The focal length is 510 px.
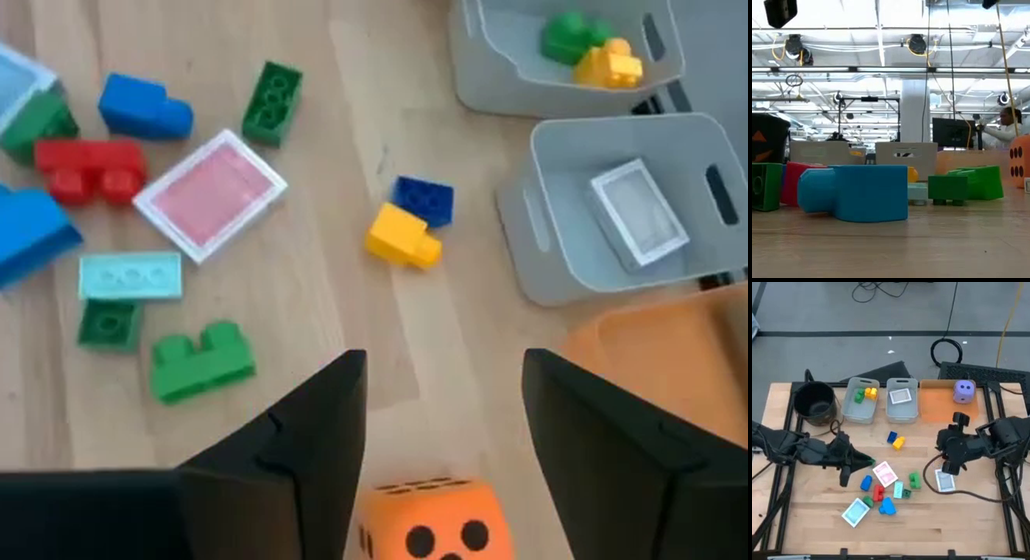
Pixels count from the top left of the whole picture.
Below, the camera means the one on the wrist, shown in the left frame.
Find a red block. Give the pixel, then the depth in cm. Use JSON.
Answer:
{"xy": [93, 168], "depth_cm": 35.0}

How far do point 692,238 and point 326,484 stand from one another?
1.605ft

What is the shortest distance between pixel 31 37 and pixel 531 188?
1.318 ft

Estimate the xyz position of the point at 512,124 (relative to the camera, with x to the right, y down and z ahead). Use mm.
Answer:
(132, -149, 475)

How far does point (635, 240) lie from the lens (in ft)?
1.44

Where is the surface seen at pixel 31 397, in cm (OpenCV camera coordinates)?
(-21.8, 7.5, 32.7)

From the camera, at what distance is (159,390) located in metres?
0.32

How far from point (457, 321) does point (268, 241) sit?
6.33 inches

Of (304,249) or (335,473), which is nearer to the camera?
(335,473)

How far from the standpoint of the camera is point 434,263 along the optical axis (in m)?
0.39

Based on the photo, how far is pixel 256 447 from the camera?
6.4 cm

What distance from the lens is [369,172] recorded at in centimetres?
42.7

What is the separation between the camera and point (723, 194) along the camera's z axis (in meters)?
0.42

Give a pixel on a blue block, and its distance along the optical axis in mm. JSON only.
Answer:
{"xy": [8, 234], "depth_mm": 323}

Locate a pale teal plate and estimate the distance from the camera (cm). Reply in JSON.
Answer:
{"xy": [130, 275], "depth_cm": 35.1}

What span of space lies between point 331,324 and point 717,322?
351 millimetres

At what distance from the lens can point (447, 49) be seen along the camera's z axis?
48.3 cm

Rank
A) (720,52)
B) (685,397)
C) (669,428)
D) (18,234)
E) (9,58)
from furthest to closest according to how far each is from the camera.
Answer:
(720,52) → (685,397) → (9,58) → (18,234) → (669,428)

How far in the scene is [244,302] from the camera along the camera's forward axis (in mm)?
373

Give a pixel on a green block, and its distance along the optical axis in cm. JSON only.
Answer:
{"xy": [203, 362], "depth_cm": 32.6}

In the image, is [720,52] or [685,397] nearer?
[685,397]
